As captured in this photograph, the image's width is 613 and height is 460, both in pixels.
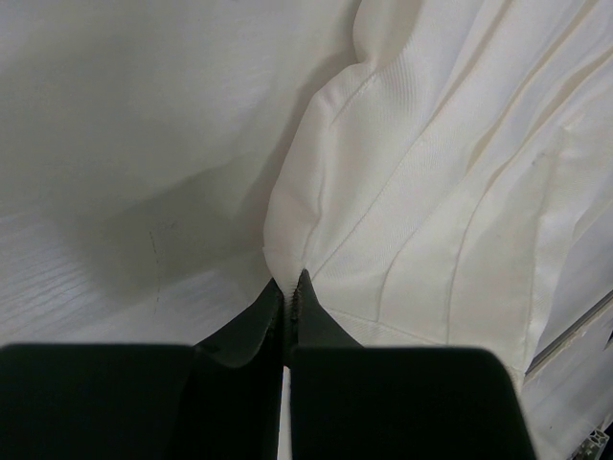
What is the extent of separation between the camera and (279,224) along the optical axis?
0.491 ft

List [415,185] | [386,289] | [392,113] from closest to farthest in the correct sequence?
[392,113], [415,185], [386,289]

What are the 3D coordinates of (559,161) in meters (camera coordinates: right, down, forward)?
(0.171, -0.049, 0.251)

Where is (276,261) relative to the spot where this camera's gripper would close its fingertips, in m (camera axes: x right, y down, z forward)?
(-0.006, -0.006, 0.002)

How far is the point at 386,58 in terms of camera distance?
0.462ft

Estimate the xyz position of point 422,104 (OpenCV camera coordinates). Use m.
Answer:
(0.048, -0.053, 0.155)

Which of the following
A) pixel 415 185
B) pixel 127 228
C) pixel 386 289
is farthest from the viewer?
pixel 386 289

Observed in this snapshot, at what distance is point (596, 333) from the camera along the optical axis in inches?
18.98

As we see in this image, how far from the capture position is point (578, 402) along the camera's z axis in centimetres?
59.0

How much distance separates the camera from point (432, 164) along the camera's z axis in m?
0.186

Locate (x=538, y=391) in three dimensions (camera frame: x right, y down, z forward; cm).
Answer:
(28.1, 19.1, 45.0)

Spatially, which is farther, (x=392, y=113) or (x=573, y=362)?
(x=573, y=362)

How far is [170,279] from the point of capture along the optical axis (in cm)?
14.3

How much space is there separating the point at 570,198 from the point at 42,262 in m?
0.318

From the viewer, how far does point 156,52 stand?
0.111 meters

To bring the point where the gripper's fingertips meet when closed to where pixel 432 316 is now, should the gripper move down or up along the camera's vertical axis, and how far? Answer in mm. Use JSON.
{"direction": "down", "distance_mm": 38}

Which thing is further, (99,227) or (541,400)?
(541,400)

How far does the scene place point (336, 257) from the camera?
17.4 centimetres

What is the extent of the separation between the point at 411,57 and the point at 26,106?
12.7 cm

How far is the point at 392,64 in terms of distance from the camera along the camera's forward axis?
0.141 m

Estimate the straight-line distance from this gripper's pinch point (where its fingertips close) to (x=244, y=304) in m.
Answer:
0.031

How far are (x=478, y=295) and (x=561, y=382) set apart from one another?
345mm

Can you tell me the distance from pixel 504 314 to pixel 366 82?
23.3cm

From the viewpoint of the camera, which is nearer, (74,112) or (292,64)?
(74,112)

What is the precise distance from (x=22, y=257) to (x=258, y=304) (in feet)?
0.245

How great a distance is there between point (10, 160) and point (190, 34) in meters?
0.063

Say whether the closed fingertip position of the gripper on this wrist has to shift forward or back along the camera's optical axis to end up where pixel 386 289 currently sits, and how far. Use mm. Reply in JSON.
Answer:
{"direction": "forward", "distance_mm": 61}
